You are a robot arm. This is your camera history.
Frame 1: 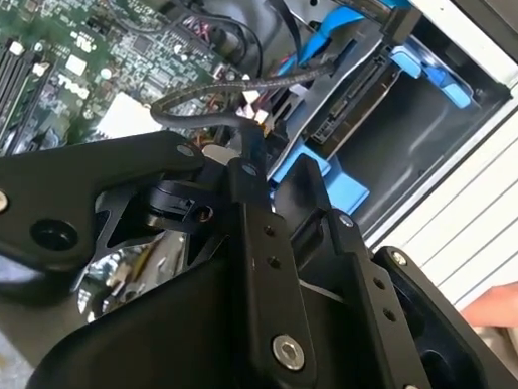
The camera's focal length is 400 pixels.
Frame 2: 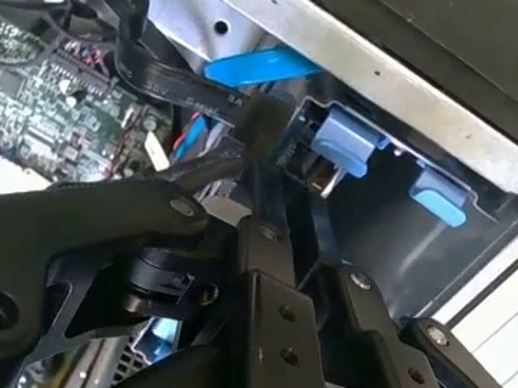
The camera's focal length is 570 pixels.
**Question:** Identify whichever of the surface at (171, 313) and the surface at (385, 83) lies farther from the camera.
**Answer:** The surface at (385, 83)

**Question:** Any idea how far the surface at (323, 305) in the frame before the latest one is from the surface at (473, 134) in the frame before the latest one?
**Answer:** 15.8 cm

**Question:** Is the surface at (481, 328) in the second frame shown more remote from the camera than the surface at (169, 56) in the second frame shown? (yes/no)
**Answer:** Yes

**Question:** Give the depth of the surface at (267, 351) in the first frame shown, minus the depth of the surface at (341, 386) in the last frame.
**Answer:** -3.6 cm

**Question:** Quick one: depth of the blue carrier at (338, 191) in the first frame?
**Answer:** 23.0 cm

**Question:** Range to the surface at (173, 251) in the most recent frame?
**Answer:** 10.6 cm

